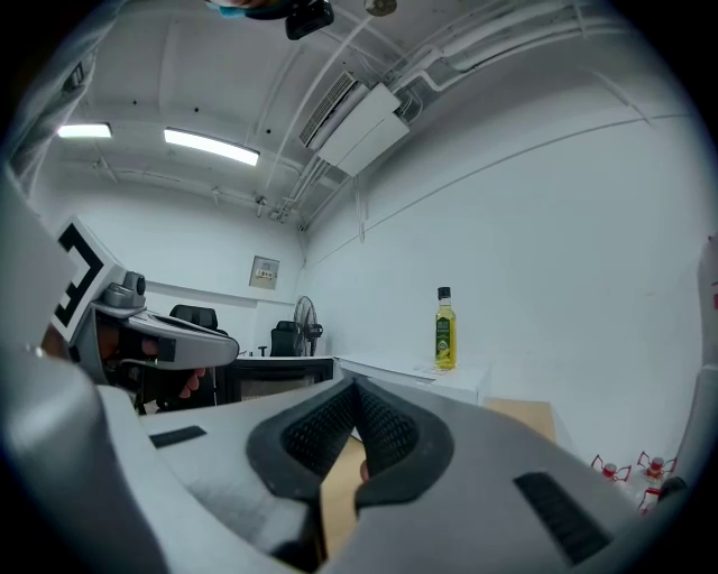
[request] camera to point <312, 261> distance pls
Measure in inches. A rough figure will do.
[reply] roughly 108 inches
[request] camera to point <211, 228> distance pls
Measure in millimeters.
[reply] roughly 2163 millimeters
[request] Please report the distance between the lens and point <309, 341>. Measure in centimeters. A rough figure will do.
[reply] roughly 180 centimeters
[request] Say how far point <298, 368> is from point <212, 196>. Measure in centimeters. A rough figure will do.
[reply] roughly 345 centimeters
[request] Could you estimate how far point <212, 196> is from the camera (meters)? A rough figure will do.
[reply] roughly 2.16 meters
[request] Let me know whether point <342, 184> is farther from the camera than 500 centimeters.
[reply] no
